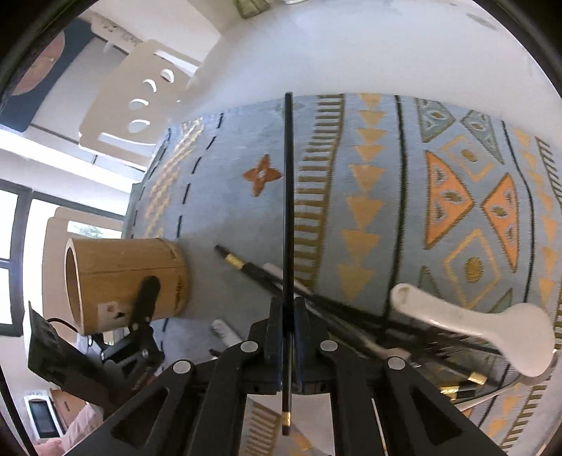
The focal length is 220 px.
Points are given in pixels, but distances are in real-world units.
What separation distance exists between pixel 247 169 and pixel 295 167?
5.3cm

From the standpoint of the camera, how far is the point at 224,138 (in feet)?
0.792

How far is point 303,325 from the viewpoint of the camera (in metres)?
0.094

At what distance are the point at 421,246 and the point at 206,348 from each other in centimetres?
21.9

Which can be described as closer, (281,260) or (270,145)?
(281,260)

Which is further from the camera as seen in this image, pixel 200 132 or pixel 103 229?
pixel 103 229

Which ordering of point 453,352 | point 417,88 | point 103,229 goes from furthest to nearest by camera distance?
point 103,229 > point 417,88 > point 453,352

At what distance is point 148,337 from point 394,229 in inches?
8.39

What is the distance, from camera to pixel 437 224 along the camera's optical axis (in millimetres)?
130

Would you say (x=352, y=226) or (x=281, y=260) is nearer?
(x=352, y=226)

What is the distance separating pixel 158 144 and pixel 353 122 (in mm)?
343

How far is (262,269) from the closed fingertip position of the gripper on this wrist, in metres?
0.059

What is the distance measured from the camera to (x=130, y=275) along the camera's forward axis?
0.154m

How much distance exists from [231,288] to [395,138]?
0.203 m

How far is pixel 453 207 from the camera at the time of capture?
124 millimetres

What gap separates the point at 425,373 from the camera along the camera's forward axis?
117mm

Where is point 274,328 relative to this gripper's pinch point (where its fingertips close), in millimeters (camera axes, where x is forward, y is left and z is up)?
(-37, 5, 1)

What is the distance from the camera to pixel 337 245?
16.2cm

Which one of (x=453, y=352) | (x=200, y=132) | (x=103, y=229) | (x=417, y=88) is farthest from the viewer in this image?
(x=103, y=229)

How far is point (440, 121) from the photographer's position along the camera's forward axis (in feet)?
0.457

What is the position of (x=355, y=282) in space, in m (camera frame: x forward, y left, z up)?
(0.152, -0.054, -0.025)

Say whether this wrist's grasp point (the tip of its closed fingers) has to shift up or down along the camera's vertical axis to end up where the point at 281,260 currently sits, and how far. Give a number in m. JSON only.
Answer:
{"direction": "up", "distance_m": 0.027}

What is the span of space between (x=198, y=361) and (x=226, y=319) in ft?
0.219

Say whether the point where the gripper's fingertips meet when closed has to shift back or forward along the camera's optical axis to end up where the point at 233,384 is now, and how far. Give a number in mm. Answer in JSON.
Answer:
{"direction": "back", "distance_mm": 71}

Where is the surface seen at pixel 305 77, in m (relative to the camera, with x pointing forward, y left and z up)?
(0.213, -0.030, 0.222)

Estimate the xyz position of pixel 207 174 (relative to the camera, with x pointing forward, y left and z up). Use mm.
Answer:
(232, 88, 87)

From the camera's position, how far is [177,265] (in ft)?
0.670
